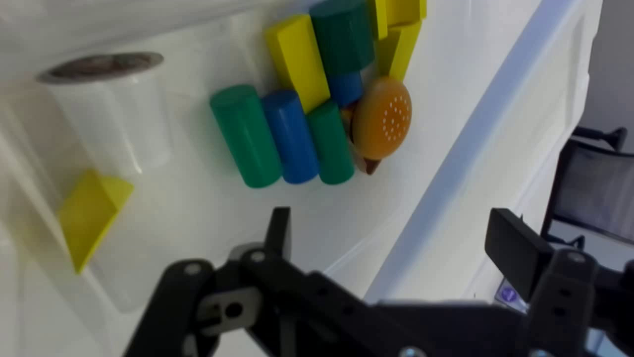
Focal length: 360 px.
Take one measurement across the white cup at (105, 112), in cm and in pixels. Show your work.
True span: about 5.8 cm
Opposite edges: (99, 55), (112, 175)
Span in pixels = sqrt((112 - 99)^2 + (175 - 55)^2) = 121 px
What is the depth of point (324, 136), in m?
0.263
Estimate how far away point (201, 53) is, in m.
0.209
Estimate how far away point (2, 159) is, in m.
0.165
